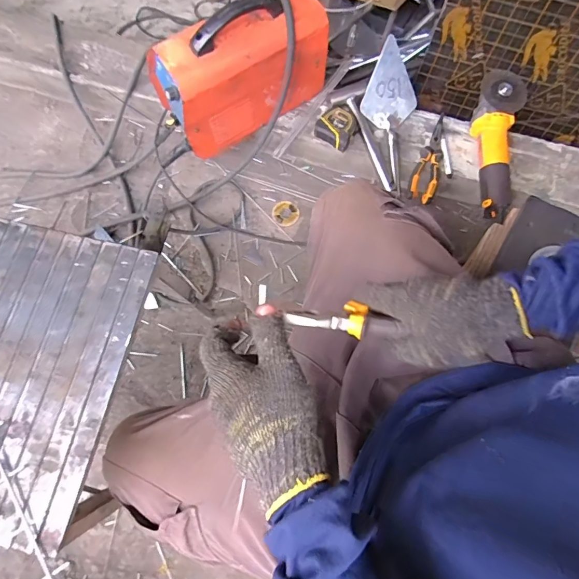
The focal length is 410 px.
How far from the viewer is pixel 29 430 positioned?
18.42 inches

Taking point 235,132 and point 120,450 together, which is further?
point 235,132

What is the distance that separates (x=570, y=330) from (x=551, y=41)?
2.435 ft

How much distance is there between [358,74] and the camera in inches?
45.21

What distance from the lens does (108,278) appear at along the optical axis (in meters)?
0.503

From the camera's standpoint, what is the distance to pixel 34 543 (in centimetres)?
44.0

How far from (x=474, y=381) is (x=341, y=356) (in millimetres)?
149

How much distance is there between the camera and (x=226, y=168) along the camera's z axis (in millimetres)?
985

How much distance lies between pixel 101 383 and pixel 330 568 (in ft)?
1.094

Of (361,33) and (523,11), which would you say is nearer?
(523,11)

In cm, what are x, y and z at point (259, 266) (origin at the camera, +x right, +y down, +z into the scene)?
(-6.8, -5.3, 92.7)

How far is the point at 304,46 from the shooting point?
739 millimetres

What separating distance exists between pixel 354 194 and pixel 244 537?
448mm

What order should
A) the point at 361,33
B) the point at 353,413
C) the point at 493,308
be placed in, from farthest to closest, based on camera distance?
the point at 361,33 → the point at 353,413 → the point at 493,308

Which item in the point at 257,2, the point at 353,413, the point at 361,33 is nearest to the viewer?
the point at 353,413

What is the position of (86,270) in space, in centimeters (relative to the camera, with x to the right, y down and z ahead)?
(-25.4, -2.4, 51.0)

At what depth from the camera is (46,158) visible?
0.990 m

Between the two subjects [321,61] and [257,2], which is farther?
[321,61]

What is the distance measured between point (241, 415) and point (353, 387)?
185 mm

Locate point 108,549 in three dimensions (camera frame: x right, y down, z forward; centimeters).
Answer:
(-34.3, 49.1, 79.3)

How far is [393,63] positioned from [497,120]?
24.7cm

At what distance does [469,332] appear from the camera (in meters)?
0.363

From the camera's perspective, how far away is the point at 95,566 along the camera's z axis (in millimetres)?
786
